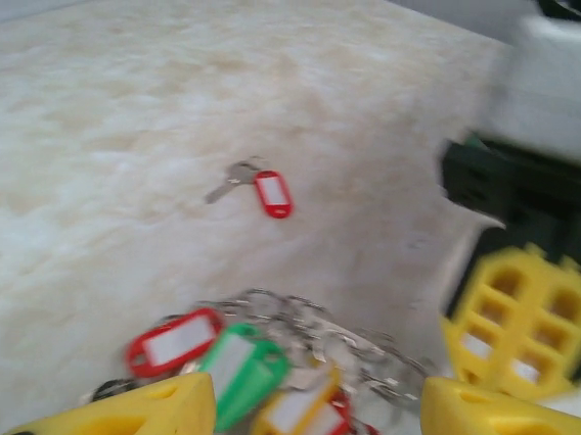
If the gripper were lined up over the red-tagged key @ (157, 352) but meant to reach the red tag @ (271, 184), which way should it shift in the image, right or left?
right
Would the red tag @ (271, 184) take up less of the picture if it were relocated to the red-tagged key @ (157, 352)'s position?
no
Should the photographer's focus distance for the red-tagged key @ (157, 352) be set farther or nearer compared with that for the red tag @ (271, 184)?
nearer
With columns numbered from the right edge, is the column shift that would bring the red-tagged key @ (157, 352) to the centre negative or positive?
negative
